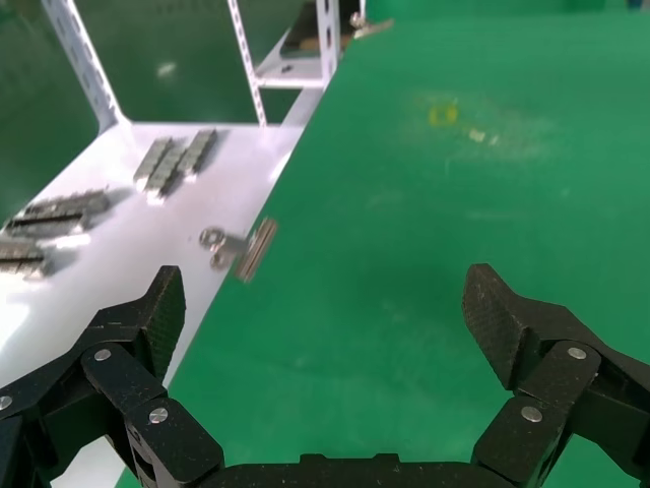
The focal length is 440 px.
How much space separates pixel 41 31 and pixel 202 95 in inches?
75.23

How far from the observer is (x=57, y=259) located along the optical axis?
1.765 feet

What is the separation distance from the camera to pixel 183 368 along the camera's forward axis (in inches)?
12.17

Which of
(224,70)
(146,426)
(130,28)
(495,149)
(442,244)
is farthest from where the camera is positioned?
(130,28)

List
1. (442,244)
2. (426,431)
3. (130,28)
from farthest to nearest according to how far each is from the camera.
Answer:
(130,28)
(442,244)
(426,431)

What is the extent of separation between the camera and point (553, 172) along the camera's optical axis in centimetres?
42.7

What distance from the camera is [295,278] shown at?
0.360m

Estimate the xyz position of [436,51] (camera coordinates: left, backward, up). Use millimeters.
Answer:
(-153, -627, 267)

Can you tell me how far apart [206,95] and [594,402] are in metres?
2.521

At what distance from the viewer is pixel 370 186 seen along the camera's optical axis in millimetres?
434

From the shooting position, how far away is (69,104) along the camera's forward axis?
266.3cm

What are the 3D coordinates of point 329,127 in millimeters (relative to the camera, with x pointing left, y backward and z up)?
(-4, -515, 135)

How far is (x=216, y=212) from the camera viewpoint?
574 mm

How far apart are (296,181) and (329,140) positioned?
7.8 centimetres

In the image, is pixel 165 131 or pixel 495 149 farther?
pixel 165 131

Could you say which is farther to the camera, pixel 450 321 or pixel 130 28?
pixel 130 28

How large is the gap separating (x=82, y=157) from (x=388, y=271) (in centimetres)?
59.7

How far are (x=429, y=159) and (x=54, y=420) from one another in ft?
1.377

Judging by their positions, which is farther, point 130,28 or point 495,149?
point 130,28

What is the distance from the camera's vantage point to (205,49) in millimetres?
2797

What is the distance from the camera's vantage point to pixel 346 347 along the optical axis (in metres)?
0.312

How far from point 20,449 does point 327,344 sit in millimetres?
243

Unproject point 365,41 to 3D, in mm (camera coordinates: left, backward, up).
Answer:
(-60, -678, 307)
